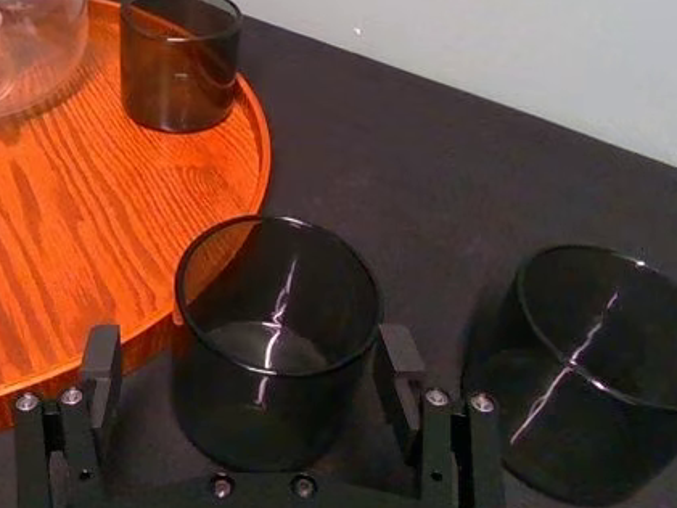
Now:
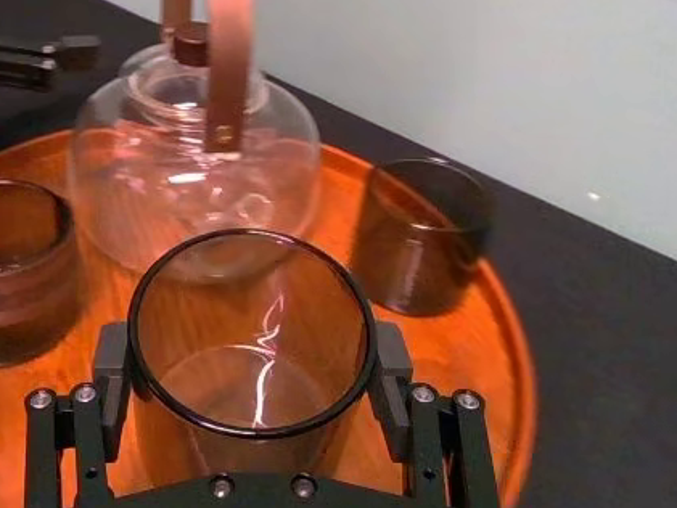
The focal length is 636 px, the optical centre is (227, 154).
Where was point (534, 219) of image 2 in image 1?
[306, 55]
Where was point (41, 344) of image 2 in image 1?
out of view
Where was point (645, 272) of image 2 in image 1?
[394, 87]
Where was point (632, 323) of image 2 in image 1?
[375, 125]
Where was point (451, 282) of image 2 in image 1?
[207, 96]
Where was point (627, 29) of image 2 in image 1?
out of view
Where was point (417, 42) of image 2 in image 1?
out of view
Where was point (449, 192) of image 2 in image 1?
[208, 20]
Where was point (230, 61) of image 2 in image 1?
out of view
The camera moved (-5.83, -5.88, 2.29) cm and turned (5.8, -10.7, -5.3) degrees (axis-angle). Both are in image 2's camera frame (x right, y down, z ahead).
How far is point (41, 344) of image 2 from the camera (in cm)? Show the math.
Same point in image 1: out of view, so can't triangulate
Estimated depth ≈ 28.9 cm
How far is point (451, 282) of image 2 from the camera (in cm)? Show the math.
Same point in image 1: (207, 96)
Lens distortion: small
Corrected for the turn = (207, 96) rotated by (-5.8, 10.7, 5.3) degrees = (329, 164)
Disparity in x = 329 − 451 = -122 px
Pixels from centre = 329 − 227 = 102 px
Depth = (focal length × move right − pixels from centre × move ahead) ÷ disparity = (636 × (-5.83) − 102 × 2.29) ÷ (-122) = (-3707.88 − 233.58) ÷ (-122) = -3941.46 ÷ (-122) = 32.3 cm
